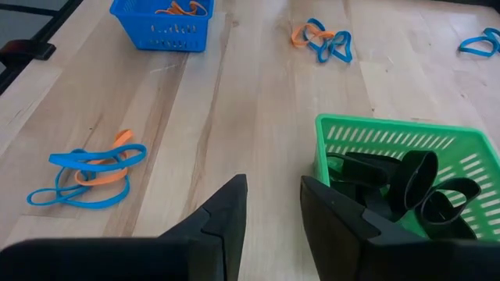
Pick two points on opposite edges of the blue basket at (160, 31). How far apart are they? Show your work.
Physical span ≈ 9.8 cm
Edge pixels: (122, 25), (207, 25)
Apparent span = 207 - 122 = 85 px
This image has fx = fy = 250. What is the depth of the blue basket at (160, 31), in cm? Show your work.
Distance from the camera = focal length × physical span / apparent span = 250 × 9.8 / 85 = 28.8 cm
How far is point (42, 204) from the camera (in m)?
0.208
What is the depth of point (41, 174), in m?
0.224
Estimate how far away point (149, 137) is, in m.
0.256
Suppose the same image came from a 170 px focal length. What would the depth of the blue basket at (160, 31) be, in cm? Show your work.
Distance from the camera = focal length × physical span / apparent span = 170 × 9.8 / 85 = 19.6 cm
